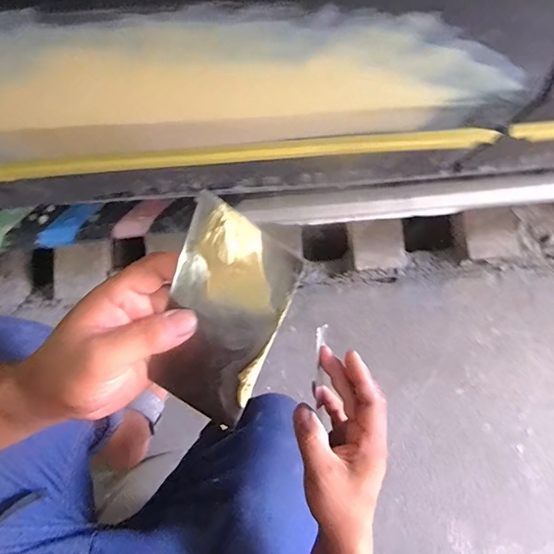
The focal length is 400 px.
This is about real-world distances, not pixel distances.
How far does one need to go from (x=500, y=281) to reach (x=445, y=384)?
236mm

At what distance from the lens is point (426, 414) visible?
29.33 inches

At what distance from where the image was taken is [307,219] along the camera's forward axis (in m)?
0.550

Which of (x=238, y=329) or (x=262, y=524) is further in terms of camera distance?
(x=262, y=524)

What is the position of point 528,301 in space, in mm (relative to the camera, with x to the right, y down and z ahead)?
(494, 48, 795)

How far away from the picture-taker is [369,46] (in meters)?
0.250

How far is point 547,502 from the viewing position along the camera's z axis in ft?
2.412

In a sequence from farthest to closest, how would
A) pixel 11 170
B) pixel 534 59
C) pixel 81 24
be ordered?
pixel 11 170 → pixel 534 59 → pixel 81 24

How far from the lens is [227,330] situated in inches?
9.81

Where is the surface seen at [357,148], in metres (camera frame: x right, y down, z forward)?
(0.068, -0.110, 0.345)

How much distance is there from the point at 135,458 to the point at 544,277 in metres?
0.848

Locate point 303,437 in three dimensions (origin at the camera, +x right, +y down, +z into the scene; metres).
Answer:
(0.021, 0.129, 0.324)

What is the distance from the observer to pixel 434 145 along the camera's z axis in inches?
13.98

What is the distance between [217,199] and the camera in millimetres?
237

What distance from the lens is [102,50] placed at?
23.8cm

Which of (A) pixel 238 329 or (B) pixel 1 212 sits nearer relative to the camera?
(A) pixel 238 329

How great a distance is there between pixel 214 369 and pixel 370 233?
63.7 cm

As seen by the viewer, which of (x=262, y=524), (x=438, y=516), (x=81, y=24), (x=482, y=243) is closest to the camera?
(x=81, y=24)

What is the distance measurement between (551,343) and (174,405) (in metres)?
0.748

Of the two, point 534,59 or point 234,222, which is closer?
point 234,222

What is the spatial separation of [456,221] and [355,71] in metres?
0.620

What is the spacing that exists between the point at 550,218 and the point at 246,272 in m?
0.901

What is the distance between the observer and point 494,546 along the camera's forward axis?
0.716 m
